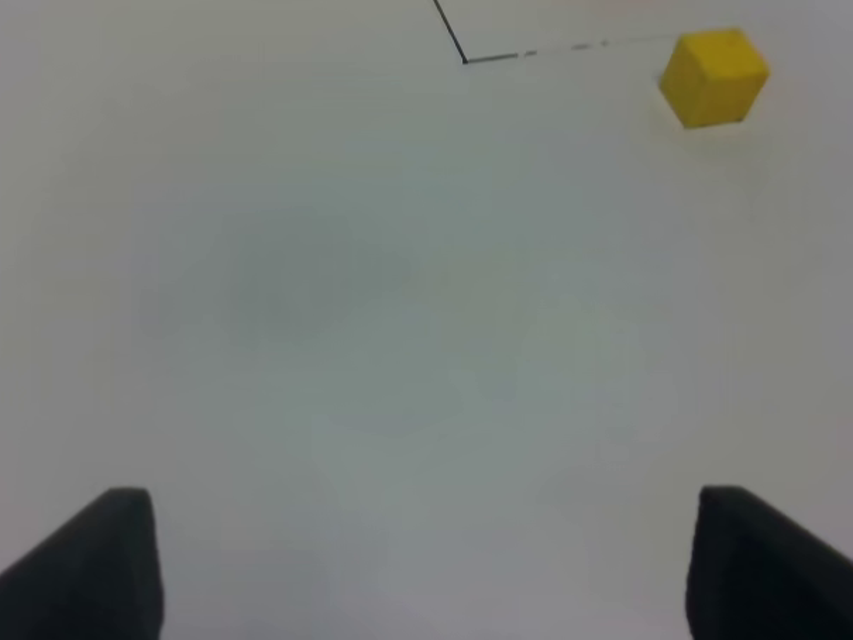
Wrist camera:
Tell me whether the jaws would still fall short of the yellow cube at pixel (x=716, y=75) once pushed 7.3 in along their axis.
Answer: Yes.
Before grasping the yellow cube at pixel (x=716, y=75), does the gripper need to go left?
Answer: No.
